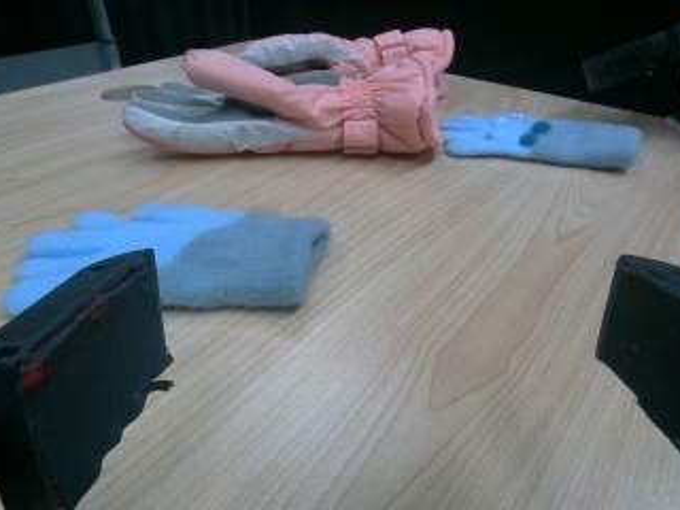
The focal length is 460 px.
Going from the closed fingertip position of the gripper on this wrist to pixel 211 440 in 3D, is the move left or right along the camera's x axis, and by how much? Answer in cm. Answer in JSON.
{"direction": "left", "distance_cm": 4.8}

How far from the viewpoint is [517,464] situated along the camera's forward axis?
0.446ft

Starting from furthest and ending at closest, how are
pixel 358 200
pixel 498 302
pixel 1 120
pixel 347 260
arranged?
1. pixel 1 120
2. pixel 358 200
3. pixel 347 260
4. pixel 498 302

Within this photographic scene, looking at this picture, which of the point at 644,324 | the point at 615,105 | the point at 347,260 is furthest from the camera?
the point at 615,105

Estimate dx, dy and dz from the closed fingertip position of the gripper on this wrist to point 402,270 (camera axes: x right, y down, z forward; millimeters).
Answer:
(19, 0, 97)

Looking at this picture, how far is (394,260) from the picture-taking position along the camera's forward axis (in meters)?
0.22

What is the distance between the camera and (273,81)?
285 millimetres

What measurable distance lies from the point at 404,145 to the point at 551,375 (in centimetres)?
17.5

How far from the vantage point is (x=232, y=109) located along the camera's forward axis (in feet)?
0.98

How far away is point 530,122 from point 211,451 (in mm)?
307

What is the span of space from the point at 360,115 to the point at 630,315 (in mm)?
233

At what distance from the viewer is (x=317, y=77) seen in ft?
1.12

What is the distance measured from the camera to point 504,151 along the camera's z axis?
0.31m

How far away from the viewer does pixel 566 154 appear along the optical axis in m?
0.30

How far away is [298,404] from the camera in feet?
0.50

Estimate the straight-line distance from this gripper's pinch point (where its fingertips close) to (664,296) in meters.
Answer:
0.06

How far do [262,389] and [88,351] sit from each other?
9.3 centimetres

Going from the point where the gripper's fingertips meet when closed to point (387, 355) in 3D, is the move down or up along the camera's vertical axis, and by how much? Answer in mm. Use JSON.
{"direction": "down", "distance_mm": 29}

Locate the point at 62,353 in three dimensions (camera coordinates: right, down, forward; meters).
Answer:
(-0.039, 0.014, 0.064)

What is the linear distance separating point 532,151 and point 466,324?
6.90 inches

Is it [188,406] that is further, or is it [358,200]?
[358,200]

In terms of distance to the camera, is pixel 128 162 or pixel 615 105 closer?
pixel 128 162

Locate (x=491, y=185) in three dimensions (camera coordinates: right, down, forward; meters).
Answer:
(0.092, -0.042, 0.281)

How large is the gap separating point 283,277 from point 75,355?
0.389 ft

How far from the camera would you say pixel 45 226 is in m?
0.24

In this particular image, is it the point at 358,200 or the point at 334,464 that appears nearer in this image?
the point at 334,464

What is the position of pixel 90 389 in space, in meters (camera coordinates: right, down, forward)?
(-0.038, 0.021, 0.070)
